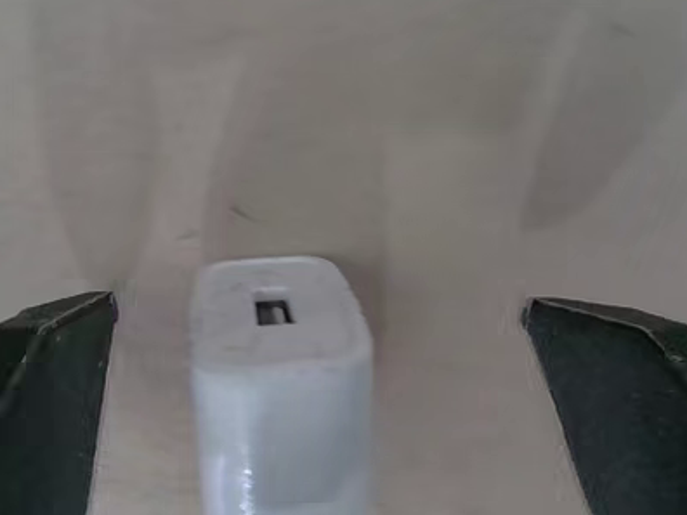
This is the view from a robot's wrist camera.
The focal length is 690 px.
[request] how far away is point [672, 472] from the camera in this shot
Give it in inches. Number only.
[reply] 3.0
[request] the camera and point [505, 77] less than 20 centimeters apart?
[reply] Yes.
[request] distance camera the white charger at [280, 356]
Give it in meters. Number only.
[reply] 0.086
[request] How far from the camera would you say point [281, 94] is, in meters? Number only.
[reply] 0.102
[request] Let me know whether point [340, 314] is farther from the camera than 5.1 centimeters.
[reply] Yes.
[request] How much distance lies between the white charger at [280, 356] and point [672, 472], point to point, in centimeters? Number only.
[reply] 4.5
